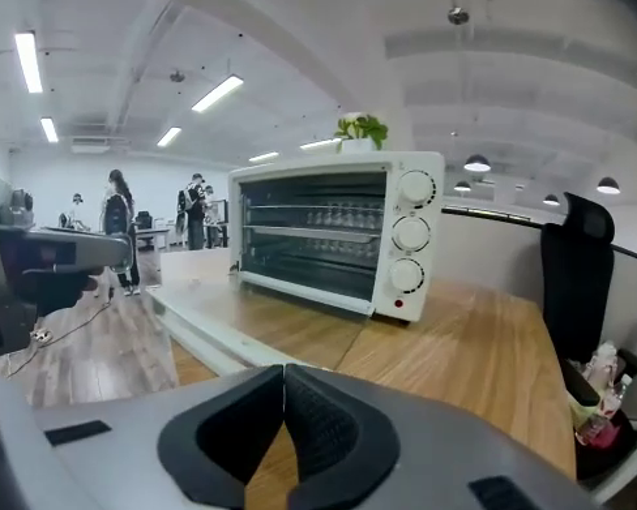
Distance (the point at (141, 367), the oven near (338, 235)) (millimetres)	1474
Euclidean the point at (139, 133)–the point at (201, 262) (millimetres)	6178
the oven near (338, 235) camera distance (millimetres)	349
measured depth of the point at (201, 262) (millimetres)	634
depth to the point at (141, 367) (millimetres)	850
